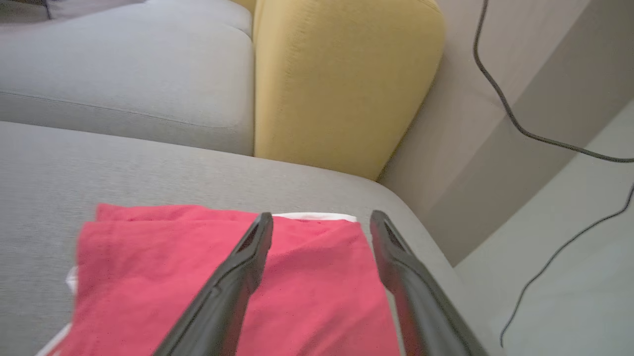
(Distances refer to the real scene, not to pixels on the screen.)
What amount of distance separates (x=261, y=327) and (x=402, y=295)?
0.407 ft

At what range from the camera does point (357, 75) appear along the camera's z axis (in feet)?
1.39

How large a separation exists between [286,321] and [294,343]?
14mm

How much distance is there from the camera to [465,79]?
0.42 metres

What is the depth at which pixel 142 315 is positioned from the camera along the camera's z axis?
5.12 inches

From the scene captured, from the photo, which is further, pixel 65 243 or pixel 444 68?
pixel 444 68

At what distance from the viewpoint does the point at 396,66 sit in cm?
42.6

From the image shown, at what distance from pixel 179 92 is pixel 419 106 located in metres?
0.50

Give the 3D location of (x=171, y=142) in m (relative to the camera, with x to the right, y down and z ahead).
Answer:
(-0.287, -0.069, 0.480)

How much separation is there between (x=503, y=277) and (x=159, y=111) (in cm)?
79.8

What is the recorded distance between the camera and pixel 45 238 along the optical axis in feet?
0.60

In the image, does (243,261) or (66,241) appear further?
(66,241)

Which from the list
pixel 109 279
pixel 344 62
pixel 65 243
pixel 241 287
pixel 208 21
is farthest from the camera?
pixel 208 21

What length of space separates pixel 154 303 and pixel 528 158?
54.8cm

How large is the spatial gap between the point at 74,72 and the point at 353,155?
1.845 feet

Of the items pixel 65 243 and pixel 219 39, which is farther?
pixel 219 39

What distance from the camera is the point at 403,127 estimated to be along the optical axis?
52.3 centimetres

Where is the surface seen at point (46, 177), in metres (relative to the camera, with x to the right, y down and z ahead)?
(-0.264, 0.000, 0.227)

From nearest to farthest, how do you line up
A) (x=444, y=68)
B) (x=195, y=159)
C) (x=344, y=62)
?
(x=195, y=159) → (x=344, y=62) → (x=444, y=68)

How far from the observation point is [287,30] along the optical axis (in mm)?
408

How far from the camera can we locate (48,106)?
39.6 centimetres

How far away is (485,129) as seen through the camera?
0.38 metres

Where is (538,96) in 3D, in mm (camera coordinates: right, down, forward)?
(316, -116, 338)
